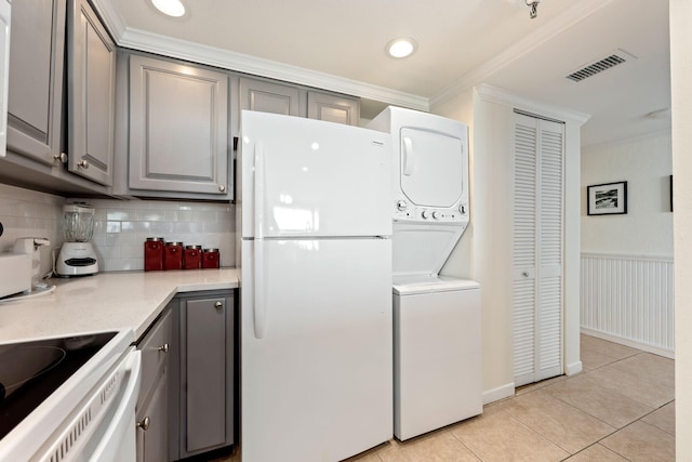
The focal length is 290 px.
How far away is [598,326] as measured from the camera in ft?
11.3

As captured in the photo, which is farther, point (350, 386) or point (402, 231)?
point (402, 231)

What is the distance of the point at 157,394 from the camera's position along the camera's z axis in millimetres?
1174

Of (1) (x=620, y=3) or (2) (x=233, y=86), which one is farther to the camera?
(2) (x=233, y=86)

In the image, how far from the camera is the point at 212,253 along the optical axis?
203 cm

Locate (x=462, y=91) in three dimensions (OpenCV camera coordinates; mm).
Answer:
(847, -1016, 2105)

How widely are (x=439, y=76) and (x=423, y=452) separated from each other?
93.7 inches

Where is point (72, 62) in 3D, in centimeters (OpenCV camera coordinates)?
(-111, -68, 117)

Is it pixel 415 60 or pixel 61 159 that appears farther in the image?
pixel 415 60

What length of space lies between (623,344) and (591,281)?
28.1 inches

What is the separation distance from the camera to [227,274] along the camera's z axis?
1792 mm

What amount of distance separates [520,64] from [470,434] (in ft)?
7.44

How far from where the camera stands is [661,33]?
146 cm

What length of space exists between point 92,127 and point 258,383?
1422mm

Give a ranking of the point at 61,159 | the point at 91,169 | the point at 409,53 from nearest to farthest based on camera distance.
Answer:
the point at 61,159
the point at 91,169
the point at 409,53

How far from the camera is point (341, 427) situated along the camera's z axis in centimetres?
147

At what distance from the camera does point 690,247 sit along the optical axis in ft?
2.71

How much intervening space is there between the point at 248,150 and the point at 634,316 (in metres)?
4.17

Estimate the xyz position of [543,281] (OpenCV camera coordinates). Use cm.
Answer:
(161, 42, 236)

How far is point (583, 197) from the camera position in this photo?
3.65m

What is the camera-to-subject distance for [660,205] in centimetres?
296

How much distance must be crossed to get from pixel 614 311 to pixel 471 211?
2.72 m

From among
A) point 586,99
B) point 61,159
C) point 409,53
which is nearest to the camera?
point 61,159
